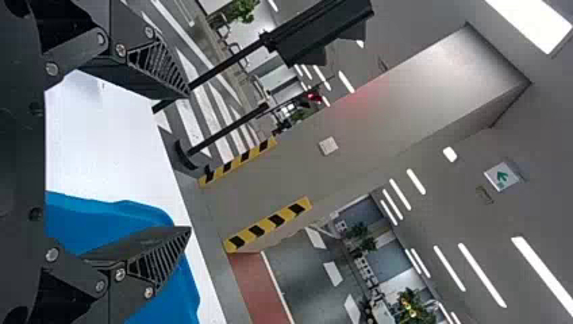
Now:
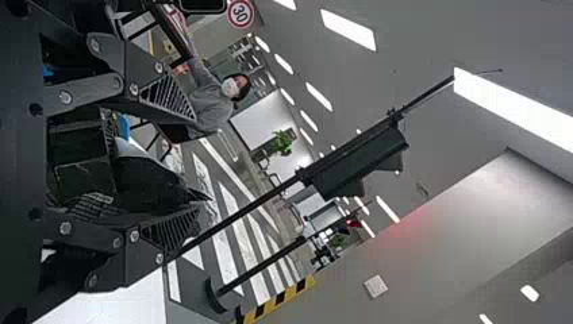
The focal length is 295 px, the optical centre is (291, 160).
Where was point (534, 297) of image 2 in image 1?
[453, 158]
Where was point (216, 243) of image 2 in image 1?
[181, 110]
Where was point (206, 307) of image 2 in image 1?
[178, 164]
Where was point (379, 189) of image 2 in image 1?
[341, 65]
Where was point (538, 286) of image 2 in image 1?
[457, 149]
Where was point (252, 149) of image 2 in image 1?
[209, 13]
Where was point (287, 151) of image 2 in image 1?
[249, 18]
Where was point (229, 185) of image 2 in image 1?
[187, 53]
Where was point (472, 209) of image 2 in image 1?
[420, 82]
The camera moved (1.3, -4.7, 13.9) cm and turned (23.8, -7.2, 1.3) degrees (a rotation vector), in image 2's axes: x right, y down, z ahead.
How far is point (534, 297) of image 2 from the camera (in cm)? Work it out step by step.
Match in image 1: (453, 158)
Lens distortion: small
Corrected for the turn = (453, 158) rotated by (-23.8, 7.2, -1.3) degrees = (525, 289)
Disparity in x = 525 - 534 = -9 px, too small to triangulate
Estimated depth ≈ 332.9 cm
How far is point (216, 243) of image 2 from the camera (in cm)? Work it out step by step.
Match in image 1: (181, 110)
Lens distortion: small
Corrected for the turn = (181, 110) rotated by (-23.8, 7.2, -1.3) degrees = (221, 236)
Disparity in y = 236 - 243 = -7 px, too small to triangulate
Estimated depth ≈ 321.0 cm
